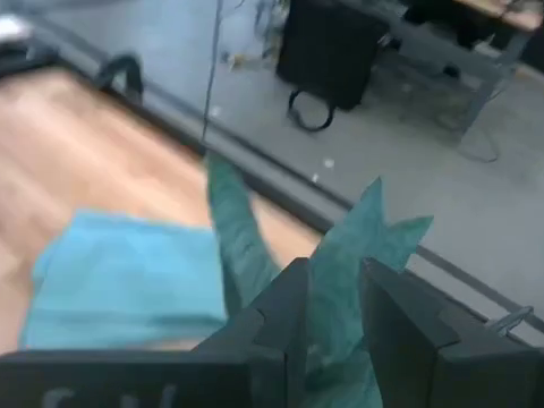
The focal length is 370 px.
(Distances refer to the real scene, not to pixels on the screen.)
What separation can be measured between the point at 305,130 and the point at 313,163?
30.6cm

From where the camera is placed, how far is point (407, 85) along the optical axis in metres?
3.010

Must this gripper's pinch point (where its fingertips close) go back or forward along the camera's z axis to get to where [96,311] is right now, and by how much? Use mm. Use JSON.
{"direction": "forward", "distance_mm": 255}

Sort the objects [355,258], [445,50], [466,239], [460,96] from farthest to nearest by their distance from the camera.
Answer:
1. [460,96]
2. [445,50]
3. [466,239]
4. [355,258]

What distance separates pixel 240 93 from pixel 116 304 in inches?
83.51

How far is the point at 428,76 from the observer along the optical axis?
10.551 feet

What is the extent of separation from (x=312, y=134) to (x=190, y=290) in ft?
6.259

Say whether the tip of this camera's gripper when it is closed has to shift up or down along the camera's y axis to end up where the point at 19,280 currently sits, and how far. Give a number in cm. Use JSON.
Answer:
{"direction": "down", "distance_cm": 5.6}

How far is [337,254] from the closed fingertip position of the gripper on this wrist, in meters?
0.122

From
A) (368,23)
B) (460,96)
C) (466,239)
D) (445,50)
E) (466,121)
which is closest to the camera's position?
(466,239)

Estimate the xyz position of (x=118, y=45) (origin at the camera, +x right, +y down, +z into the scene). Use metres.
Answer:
(-0.994, -1.032, 2.479)

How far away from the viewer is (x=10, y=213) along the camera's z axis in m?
0.430

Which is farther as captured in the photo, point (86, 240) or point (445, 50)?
point (445, 50)

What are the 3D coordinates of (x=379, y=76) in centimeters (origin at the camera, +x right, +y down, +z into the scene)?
(89.8, -106.5, 299.5)

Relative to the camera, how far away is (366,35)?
2.112 metres

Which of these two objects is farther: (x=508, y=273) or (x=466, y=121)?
(x=466, y=121)

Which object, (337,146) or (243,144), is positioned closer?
(243,144)

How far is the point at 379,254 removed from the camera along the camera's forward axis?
0.207 m

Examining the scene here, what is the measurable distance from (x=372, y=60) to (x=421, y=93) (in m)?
0.960

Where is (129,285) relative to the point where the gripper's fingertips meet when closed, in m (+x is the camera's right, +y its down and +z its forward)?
(-0.163, 0.063, 0.277)

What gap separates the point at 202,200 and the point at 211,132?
5.145 feet

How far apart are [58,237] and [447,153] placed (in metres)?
2.488

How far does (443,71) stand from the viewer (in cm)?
318.1

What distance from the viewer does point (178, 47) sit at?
8.676 ft

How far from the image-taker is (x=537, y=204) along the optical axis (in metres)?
2.247

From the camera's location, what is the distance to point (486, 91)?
2.427 meters

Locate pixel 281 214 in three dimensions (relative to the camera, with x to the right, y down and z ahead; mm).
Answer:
(15, 15, 516)
